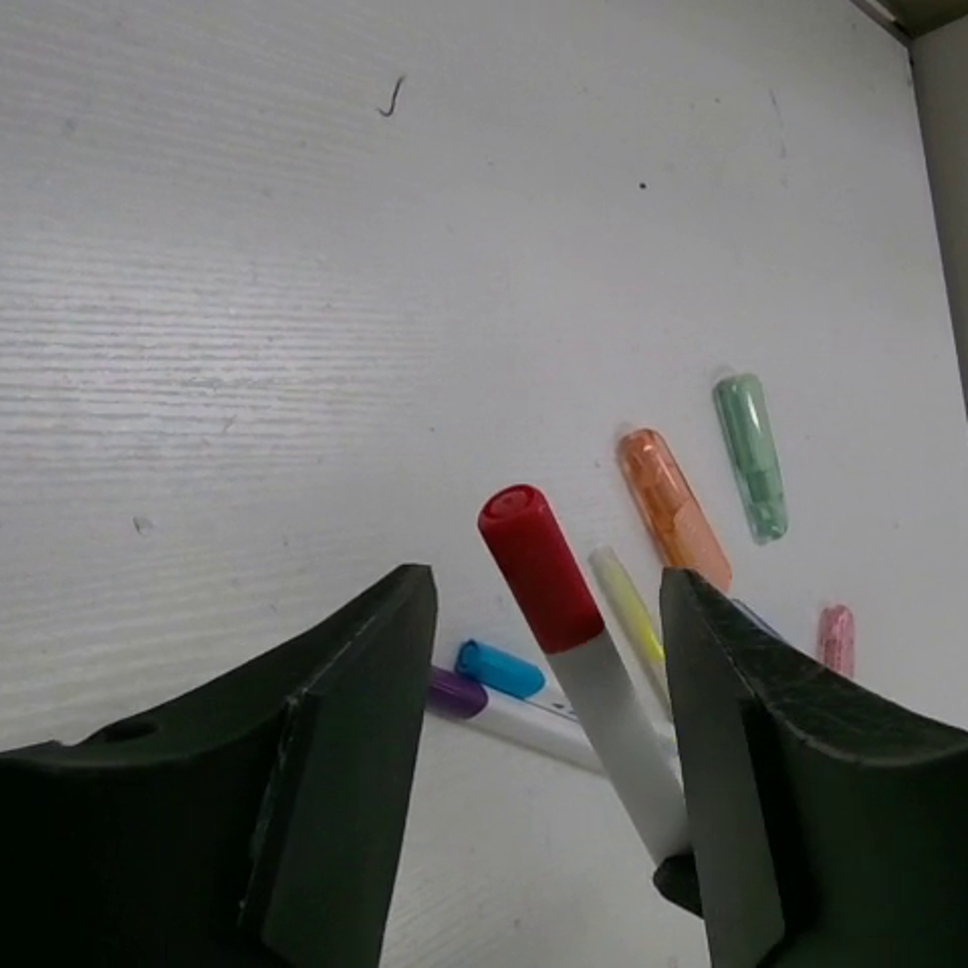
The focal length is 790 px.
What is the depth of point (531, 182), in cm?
31.2
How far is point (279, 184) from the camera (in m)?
0.234
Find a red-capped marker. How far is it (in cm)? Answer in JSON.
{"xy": [519, 529], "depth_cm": 13.1}
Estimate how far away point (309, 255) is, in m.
0.238
